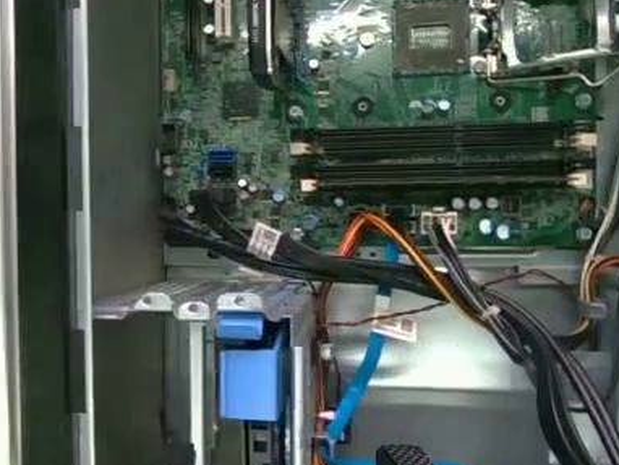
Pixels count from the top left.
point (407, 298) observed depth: 33.3 cm
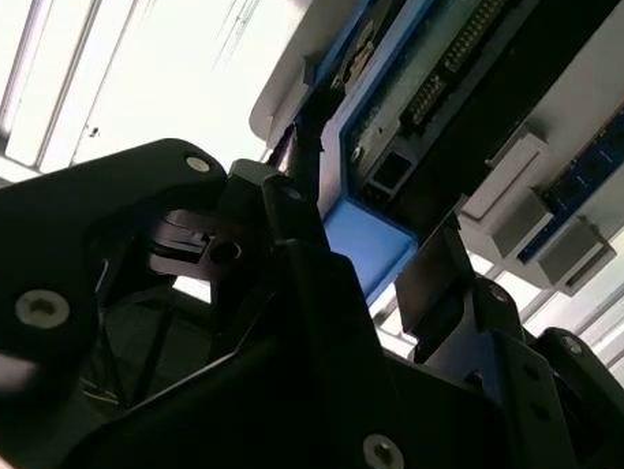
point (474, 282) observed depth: 12.1 cm
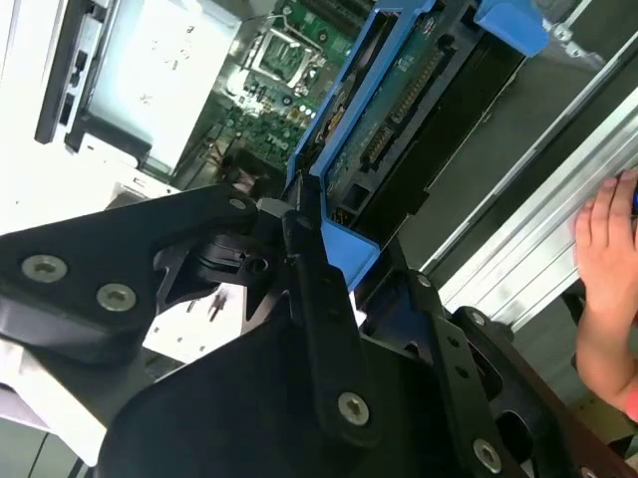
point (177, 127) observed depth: 31.2 cm
